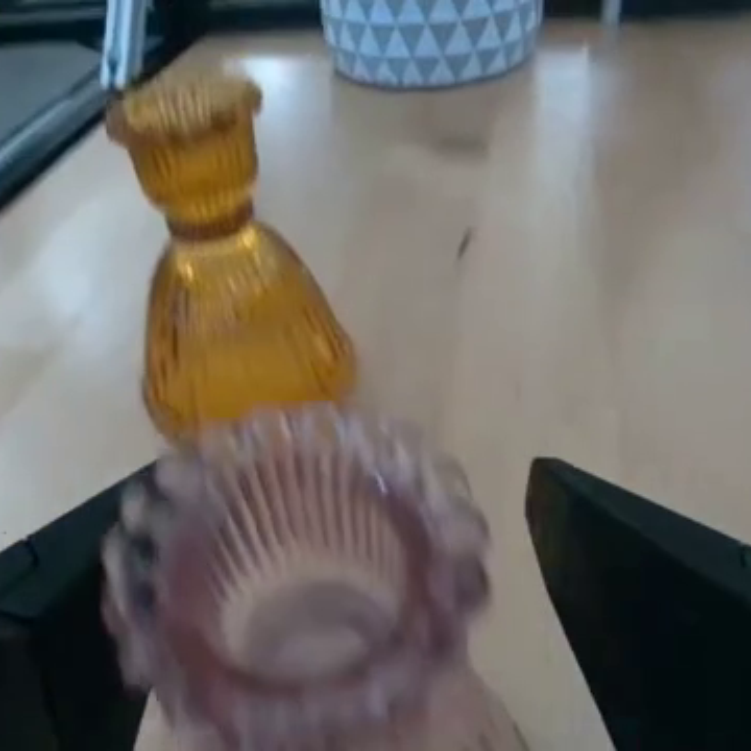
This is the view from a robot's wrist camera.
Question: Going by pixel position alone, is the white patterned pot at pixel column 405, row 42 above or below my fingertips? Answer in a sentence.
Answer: The white patterned pot at pixel column 405, row 42 appears above the fingertips in the picture.

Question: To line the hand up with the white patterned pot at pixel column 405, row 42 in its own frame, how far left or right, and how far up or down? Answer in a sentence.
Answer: Go 0.042 m to the right and 0.094 m up.

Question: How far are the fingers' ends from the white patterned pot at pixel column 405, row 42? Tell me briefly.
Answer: Something like 0.324 m.

